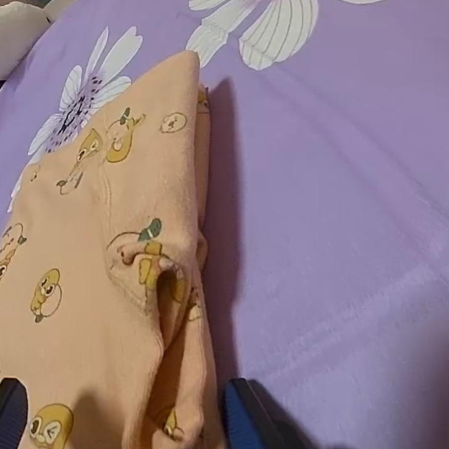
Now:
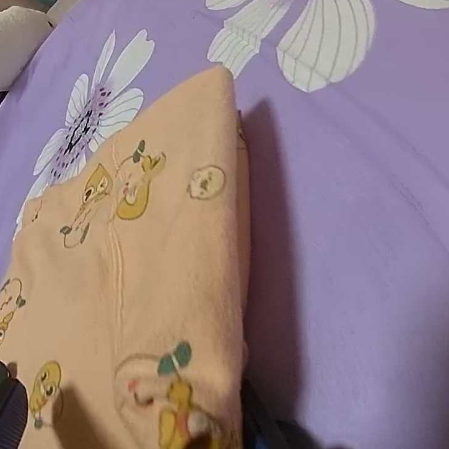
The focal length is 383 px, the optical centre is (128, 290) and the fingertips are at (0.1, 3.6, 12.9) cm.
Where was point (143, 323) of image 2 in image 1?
[126, 212]
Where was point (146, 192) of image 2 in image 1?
[129, 141]
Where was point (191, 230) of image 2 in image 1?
[161, 150]
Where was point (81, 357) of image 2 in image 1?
[76, 258]
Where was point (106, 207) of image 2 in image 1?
[97, 157]
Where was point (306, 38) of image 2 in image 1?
[263, 30]
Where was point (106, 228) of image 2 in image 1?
[97, 170]
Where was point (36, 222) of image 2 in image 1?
[35, 180]
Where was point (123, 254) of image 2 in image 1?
[111, 186]
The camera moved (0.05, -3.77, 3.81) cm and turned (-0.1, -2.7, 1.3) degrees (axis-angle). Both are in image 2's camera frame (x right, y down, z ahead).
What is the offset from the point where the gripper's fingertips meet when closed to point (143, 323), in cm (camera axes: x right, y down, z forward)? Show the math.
Same point in image 1: (126, 212)
Lens distortion: small
Corrected for the turn = (126, 212) rotated by (0.1, 2.7, -1.3) degrees = (142, 211)
Disparity in y = 211 - 323 = -112 px
Pixels from centre = 211 - 290 = -79 px
Depth = (focal length × move down - pixels from centre × move ahead) / disparity = (383 × (-3.77) - (-79) × 3.81) / (-112) = (-1443.91 - (-300.99)) / (-112) = -1142.92 / (-112) = 10.2 cm
Right of the camera = (x - centre x) × depth / focal length = (143 - 128) × 10.2 / 383 = 0.4 cm
Down from the camera = (y - centre y) × depth / focal length = (323 - 290) × 10.2 / 383 = 0.9 cm
From the fingertips = (right, down, depth) - fingertips = (0.4, 0.9, 10.2) - (0.1, 3.6, 12.9) = (0.3, -2.7, -2.7) cm
Is that point where the fingertips would close? no
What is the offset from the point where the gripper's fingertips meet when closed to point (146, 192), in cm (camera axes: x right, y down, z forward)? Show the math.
Same point in image 1: (129, 141)
Lens distortion: too large to triangulate
Depth ≈ 14.3 cm
Right of the camera = (x - centre x) × depth / focal length = (146 - 128) × 14.3 / 383 = 0.7 cm
Down from the camera = (y - centre y) × depth / focal length = (192 - 290) × 14.3 / 383 = -3.7 cm
From the fingertips = (right, down, depth) - fingertips = (0.7, -3.7, 14.3) - (0.1, 3.6, 12.9) = (0.6, -7.3, 1.4) cm
Is that point where the fingertips would close? no
